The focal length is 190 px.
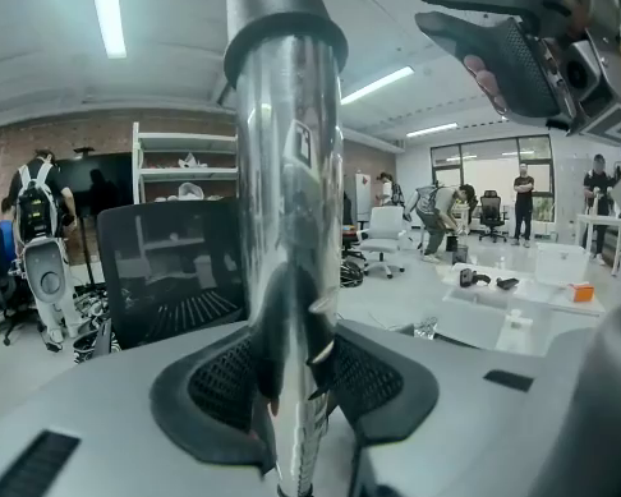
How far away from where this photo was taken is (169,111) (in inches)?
83.59

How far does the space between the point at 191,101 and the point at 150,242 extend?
3.131 m

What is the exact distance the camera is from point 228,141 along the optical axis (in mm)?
2283

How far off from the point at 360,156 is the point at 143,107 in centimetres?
507.6

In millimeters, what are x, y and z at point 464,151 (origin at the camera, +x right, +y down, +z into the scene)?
(4991, -2942, 4915)

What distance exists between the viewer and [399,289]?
2307 millimetres

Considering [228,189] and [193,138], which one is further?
[228,189]

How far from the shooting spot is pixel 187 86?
81.64 inches

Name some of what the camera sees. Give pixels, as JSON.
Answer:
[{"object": "grey collar", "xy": [283, 13]}, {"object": "vacuum wand", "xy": [285, 222]}]

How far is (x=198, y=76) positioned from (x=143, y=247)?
3054mm

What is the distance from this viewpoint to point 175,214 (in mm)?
615

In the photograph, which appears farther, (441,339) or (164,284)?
(441,339)

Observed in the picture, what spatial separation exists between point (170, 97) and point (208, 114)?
27.15 inches

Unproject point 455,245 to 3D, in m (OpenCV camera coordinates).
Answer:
(3.202, 0.003, 3.818)

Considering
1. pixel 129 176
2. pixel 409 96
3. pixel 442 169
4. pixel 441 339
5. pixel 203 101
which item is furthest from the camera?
pixel 442 169

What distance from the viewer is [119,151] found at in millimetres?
1789

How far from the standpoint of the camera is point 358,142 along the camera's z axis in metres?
4.910

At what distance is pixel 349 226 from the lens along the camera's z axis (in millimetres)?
3172
